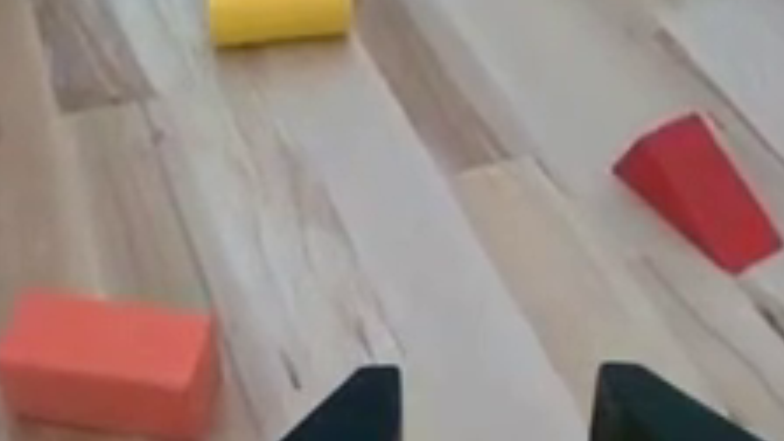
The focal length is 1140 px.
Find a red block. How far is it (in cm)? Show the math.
Pixel: (677, 169)
Endpoints: (652, 134), (741, 272)
Span in pixels = √((741 − 652)² + (272 − 134)²) = 164 px
True span ≈ 6.0 cm
Depth = focal length × true span / span in pixels = 1140 × 6.0 / 164 = 41.7 cm
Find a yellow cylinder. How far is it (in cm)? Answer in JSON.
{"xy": [264, 5], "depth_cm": 47.9}
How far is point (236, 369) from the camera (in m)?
0.370
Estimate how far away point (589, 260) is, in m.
0.407
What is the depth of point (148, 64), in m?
0.483
